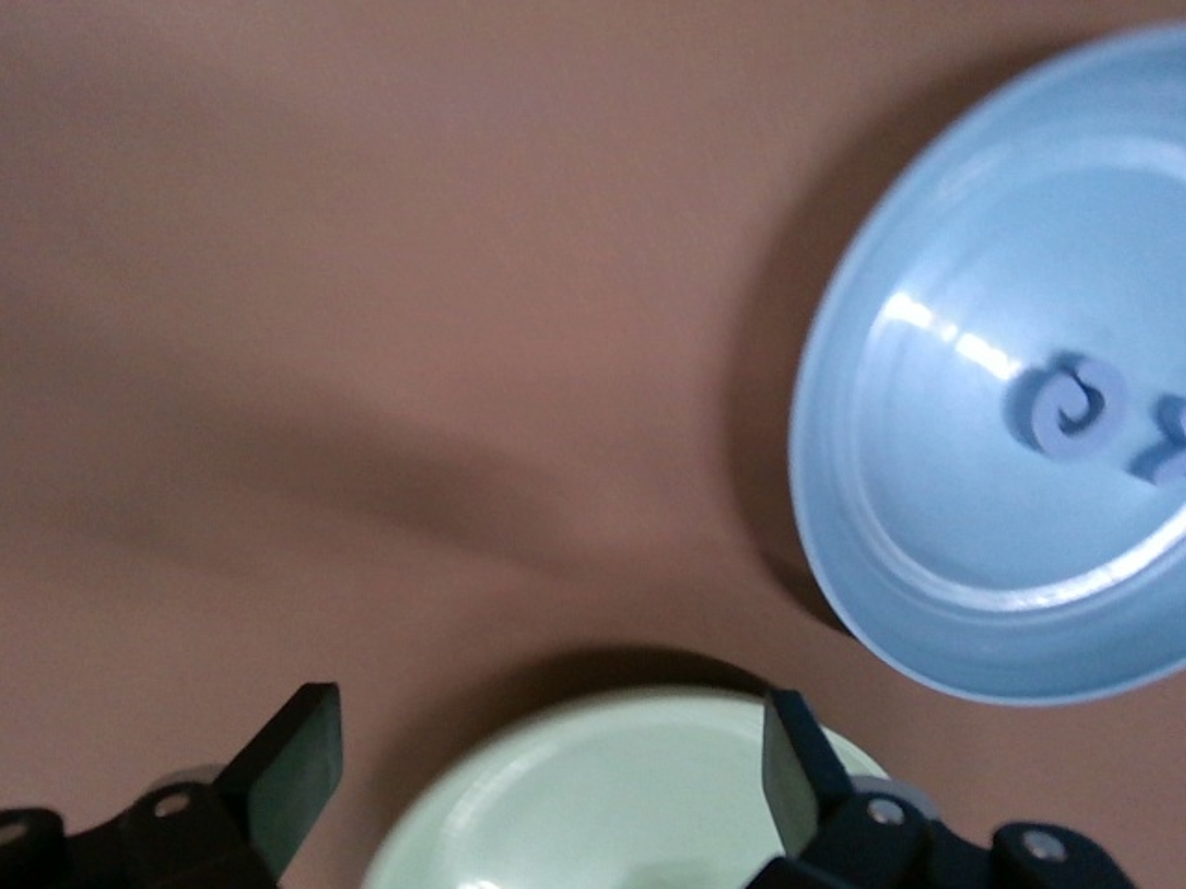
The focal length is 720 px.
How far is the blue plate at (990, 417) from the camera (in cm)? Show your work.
Actual span ≈ 17.2 cm
Edges: (987, 100), (987, 699)
Span in the image = 699 - 100 = 599 px
Depth = focal length × actual span / span in the image = 720 × 17.2 / 599 = 20.7 cm
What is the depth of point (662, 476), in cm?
21.6
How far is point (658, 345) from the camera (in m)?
0.20
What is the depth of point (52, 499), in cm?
19.4
